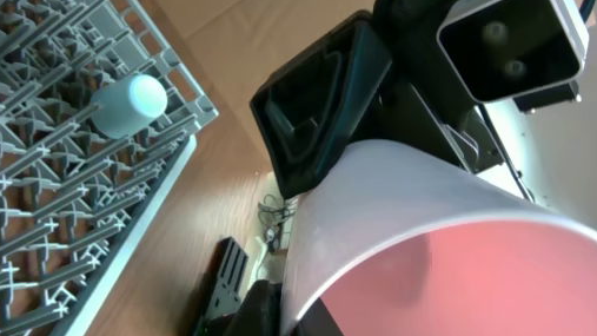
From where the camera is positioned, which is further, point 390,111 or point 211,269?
point 211,269

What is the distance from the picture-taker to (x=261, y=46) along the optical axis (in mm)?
849

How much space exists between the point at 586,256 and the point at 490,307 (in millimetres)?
34

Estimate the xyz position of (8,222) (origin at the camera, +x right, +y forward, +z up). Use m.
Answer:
(-0.296, 0.375, -0.055)

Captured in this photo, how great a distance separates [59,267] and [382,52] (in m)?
0.42

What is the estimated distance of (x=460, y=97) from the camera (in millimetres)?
176

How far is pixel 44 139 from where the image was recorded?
1.314ft

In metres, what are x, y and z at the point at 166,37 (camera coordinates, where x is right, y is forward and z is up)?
(-0.276, 0.785, 0.274)

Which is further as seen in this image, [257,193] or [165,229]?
[257,193]

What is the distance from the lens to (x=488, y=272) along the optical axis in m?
0.11

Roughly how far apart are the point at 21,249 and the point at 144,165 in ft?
0.72

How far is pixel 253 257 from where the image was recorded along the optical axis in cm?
78.2

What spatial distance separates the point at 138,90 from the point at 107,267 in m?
0.21

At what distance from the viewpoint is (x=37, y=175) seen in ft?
1.35

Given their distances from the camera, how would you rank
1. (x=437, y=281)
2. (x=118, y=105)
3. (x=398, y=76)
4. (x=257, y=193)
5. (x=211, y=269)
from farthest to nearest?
(x=257, y=193) > (x=211, y=269) > (x=118, y=105) > (x=398, y=76) > (x=437, y=281)

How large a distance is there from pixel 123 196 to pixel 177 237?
0.12 m

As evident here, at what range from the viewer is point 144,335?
0.48 m

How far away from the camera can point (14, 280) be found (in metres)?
0.36

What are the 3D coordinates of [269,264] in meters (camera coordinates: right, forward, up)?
(-0.064, 0.826, -0.208)

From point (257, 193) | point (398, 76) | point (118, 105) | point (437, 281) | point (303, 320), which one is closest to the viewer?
point (303, 320)

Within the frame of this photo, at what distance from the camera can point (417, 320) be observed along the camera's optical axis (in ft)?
0.42

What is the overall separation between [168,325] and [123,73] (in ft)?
1.30

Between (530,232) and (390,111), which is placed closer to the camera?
(530,232)
